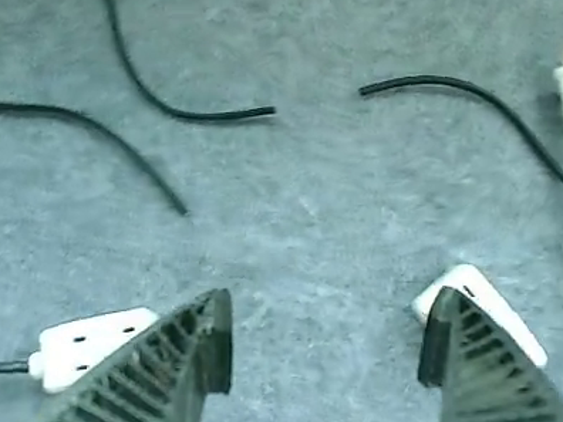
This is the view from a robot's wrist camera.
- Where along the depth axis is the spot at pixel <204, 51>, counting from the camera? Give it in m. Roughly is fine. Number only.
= 0.33
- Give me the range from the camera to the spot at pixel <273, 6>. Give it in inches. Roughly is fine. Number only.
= 13
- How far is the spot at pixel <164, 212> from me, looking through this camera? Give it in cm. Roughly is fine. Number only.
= 31
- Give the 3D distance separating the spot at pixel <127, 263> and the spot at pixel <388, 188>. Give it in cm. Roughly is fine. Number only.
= 13
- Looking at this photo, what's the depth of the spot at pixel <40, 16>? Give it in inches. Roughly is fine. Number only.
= 14
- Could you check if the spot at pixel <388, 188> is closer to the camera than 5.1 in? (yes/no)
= no
